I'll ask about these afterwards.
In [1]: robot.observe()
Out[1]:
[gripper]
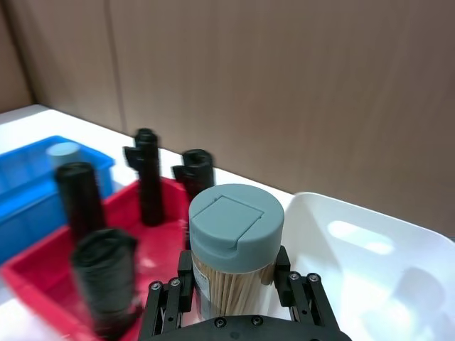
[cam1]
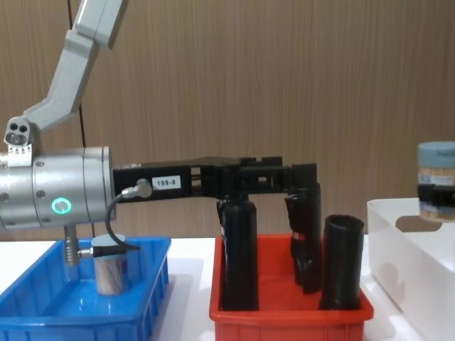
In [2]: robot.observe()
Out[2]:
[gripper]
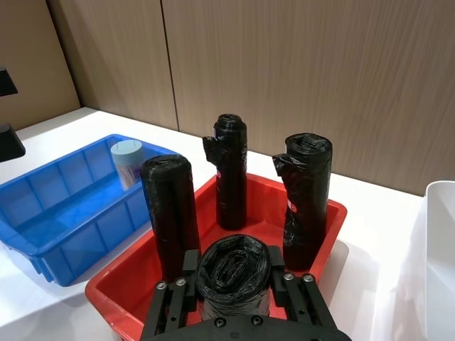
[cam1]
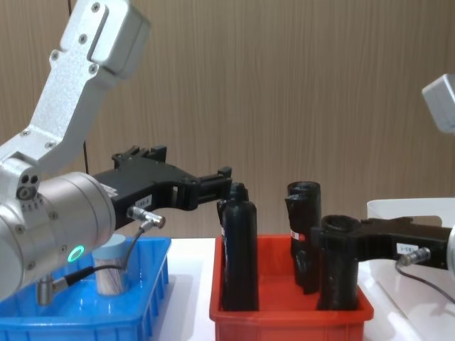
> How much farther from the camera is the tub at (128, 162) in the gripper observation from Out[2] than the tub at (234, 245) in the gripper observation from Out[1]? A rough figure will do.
317 millimetres
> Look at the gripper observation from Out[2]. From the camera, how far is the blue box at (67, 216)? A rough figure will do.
429 millimetres
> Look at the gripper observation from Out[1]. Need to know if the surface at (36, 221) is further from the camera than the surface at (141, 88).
no
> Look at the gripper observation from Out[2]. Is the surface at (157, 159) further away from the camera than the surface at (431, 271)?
no
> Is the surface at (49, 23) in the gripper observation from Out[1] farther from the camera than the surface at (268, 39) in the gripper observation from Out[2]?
yes
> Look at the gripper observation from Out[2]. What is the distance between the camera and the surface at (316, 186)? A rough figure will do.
273 millimetres
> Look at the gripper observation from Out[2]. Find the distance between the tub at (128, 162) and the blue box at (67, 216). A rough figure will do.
126 millimetres
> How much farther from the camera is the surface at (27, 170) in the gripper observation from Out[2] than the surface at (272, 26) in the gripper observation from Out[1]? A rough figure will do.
116 millimetres
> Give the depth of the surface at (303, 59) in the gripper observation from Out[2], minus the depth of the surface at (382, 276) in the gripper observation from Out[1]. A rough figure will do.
76 millimetres
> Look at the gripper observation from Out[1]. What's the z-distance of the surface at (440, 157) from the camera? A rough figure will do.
412 millimetres
